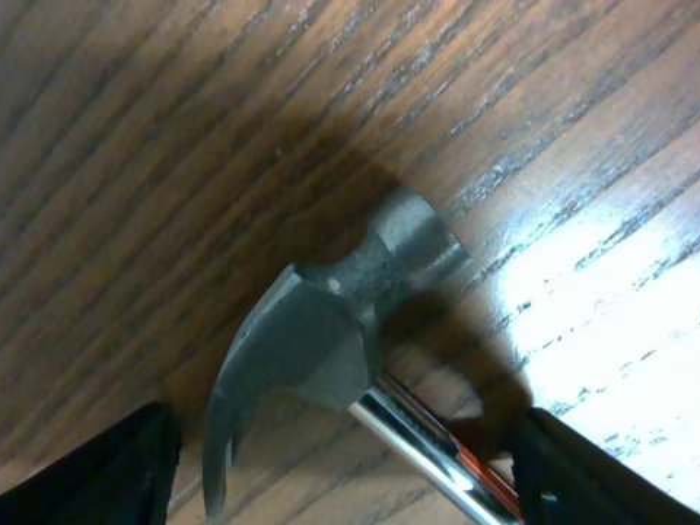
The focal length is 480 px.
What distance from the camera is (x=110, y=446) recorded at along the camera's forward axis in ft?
0.238

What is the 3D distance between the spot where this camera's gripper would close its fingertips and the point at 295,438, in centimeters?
1.1

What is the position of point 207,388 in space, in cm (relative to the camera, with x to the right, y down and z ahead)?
(-2.9, 2.5, 9.5)

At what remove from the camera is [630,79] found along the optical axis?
0.078 meters

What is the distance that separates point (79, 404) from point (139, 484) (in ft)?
0.089

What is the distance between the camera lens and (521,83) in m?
0.079

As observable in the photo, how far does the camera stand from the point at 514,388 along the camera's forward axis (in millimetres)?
95

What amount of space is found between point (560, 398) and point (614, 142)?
0.165ft

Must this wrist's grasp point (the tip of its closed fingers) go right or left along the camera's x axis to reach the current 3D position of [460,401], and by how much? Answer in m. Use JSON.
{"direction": "right", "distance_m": 0.024}

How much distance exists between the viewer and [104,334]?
3.63 inches

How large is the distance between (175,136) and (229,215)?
16 millimetres

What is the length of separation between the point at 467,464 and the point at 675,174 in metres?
0.066

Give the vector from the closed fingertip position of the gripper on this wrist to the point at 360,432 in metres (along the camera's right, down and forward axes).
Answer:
(0.004, 0.001, 0.003)

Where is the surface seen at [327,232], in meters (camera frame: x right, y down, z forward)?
(-0.004, -0.005, 0.086)

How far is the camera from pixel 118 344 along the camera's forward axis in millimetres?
93

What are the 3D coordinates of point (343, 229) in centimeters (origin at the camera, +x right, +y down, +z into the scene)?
(-0.1, -0.6, 8.6)

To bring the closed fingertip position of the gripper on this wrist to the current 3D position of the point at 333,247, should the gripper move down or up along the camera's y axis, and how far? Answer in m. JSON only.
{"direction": "up", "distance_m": 0.037}

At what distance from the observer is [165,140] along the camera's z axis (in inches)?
3.21

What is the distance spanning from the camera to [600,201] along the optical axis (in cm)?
8.4

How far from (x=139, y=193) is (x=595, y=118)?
0.080m

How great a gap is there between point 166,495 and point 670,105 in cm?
11.6

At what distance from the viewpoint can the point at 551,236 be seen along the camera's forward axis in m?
0.086

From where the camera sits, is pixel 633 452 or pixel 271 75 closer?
pixel 271 75
